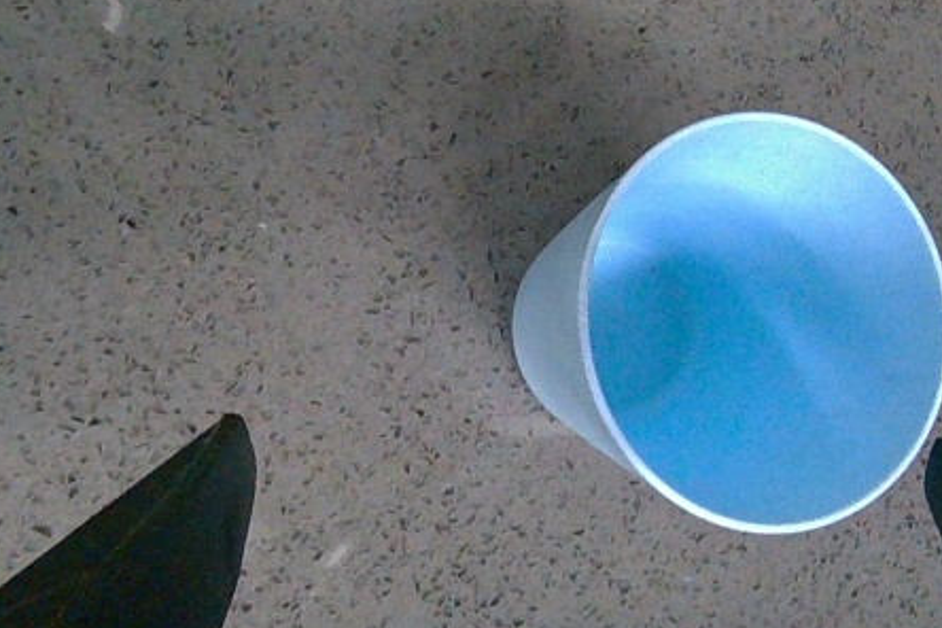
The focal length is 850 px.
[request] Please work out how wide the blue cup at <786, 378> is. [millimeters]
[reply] 74 mm
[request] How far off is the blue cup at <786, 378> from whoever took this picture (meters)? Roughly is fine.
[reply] 0.19 m
